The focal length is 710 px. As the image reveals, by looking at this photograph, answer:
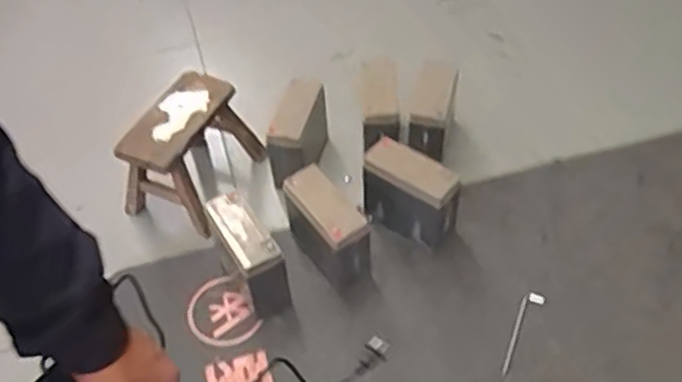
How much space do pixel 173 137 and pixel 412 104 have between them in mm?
507

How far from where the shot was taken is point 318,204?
1.326 m

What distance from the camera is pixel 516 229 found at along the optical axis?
145.6 cm

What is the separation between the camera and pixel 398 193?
4.866 feet

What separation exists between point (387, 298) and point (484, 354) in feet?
0.717

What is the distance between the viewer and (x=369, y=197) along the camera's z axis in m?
1.518

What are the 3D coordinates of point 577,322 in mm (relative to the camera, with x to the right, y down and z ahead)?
(443, 247, 1327)

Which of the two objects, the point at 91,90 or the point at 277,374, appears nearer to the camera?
the point at 277,374

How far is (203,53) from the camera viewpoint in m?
2.209

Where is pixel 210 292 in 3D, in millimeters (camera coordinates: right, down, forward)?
(-261, 204, 1413)

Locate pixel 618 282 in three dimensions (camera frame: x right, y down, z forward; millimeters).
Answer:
(542, 179, 1383)

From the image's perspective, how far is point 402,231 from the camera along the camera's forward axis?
148.6 centimetres

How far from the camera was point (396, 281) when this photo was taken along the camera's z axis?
143.2 cm

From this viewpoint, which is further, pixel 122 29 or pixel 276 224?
pixel 122 29

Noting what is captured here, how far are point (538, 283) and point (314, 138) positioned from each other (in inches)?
22.45

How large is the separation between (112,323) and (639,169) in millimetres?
1293

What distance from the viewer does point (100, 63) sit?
2.333 metres

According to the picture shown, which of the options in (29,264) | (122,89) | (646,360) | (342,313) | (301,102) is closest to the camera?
(29,264)

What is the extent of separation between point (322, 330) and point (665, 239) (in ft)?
2.427

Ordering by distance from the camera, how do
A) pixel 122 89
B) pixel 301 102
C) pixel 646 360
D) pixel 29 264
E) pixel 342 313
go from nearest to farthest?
pixel 29 264 → pixel 646 360 → pixel 342 313 → pixel 301 102 → pixel 122 89

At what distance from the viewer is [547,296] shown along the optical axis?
53.47 inches

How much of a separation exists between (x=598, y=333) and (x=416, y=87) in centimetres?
62.0

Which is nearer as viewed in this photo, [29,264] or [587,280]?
[29,264]
